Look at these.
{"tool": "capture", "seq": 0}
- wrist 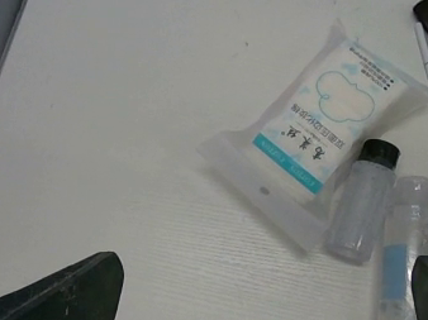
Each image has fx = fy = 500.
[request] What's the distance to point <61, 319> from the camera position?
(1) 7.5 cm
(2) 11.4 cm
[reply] 2
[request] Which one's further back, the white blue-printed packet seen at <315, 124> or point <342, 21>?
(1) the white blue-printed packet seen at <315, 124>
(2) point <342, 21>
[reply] 2
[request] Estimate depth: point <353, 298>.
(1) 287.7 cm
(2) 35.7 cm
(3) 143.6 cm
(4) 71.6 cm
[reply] 2
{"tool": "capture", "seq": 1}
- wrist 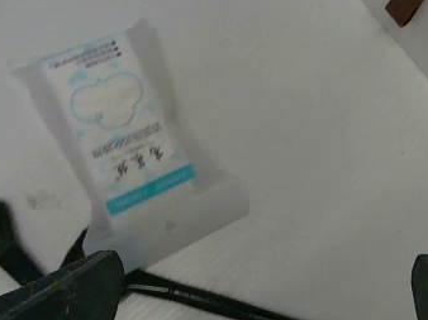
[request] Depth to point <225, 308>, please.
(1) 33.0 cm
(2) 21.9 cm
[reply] 1
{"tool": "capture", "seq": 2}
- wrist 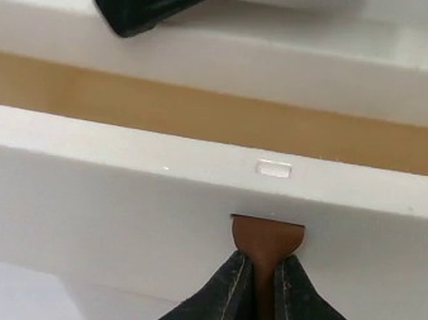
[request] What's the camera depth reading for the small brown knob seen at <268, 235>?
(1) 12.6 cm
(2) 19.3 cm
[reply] 1
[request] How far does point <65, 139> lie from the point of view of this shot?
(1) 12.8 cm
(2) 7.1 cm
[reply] 1
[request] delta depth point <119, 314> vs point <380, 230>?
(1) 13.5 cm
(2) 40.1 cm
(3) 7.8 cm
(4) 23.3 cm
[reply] 1
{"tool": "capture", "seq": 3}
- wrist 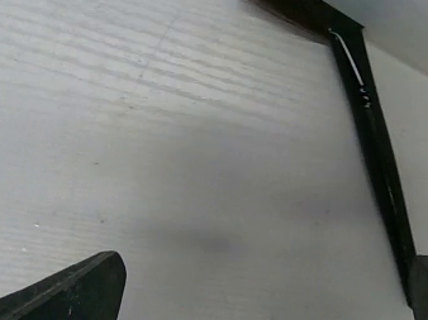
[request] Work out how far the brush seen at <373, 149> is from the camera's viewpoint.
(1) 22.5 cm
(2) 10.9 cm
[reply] 1
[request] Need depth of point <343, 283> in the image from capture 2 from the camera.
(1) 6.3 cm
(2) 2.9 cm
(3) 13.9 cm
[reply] 3
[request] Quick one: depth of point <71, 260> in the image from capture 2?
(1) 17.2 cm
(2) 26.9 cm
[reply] 1
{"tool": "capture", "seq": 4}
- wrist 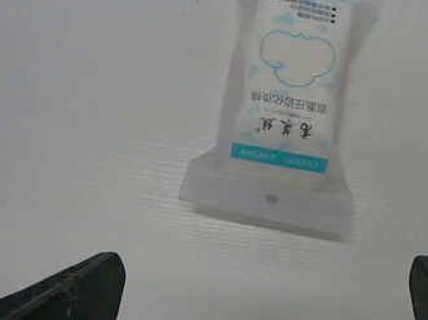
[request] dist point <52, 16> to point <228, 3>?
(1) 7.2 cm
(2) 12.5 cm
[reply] 2
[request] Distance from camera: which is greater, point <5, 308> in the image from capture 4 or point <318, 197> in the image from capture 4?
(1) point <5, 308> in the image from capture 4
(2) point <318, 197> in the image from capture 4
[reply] 2
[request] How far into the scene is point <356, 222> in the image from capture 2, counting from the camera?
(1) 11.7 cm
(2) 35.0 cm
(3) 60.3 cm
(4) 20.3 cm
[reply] 1
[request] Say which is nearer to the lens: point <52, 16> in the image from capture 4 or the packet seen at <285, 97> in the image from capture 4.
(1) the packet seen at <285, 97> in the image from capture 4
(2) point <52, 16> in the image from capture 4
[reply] 1
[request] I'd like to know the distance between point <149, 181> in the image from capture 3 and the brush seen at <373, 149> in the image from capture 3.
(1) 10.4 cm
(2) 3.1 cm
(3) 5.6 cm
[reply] 1
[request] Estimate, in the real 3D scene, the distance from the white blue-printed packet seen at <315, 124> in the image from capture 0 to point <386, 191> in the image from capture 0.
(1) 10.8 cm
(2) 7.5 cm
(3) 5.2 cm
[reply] 2
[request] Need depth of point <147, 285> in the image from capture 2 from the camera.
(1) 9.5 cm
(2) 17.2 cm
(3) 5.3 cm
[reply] 2
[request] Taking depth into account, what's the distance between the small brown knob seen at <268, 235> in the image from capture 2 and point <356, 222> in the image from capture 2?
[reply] 2.3 cm.
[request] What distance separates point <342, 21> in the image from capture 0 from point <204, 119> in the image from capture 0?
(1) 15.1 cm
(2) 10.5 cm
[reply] 1
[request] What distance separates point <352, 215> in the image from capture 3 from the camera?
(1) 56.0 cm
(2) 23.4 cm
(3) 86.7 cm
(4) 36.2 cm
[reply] 2
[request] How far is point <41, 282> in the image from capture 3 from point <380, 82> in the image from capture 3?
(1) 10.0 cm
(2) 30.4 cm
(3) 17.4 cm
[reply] 3
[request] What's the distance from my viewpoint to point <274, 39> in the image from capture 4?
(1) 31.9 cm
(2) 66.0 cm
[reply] 1
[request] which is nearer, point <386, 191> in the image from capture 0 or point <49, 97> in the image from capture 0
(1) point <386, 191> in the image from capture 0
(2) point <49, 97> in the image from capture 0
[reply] 1
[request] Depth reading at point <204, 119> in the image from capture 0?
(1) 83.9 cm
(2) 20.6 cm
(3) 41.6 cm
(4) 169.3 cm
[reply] 3
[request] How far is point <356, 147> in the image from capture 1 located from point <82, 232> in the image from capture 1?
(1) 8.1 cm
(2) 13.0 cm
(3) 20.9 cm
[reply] 3
